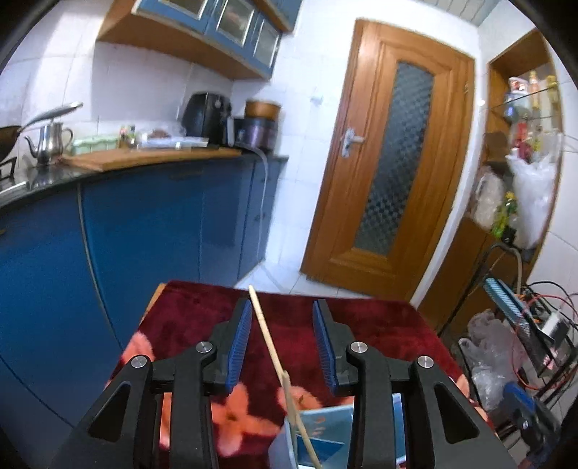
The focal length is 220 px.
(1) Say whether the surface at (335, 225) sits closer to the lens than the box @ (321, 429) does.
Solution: no
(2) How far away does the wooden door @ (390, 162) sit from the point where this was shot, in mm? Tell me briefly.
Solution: The wooden door @ (390, 162) has a depth from the camera of 1134 millimeters.
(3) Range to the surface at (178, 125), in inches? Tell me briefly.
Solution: In this image, the depth of the surface at (178, 125) is roughly 38.6 inches.
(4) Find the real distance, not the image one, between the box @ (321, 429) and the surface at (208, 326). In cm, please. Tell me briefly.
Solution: The actual distance between the box @ (321, 429) and the surface at (208, 326) is close to 22.4 centimeters.
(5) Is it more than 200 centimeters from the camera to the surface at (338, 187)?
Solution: no
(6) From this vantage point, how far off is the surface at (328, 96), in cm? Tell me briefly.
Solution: The distance from the camera to the surface at (328, 96) is 114.1 centimeters.
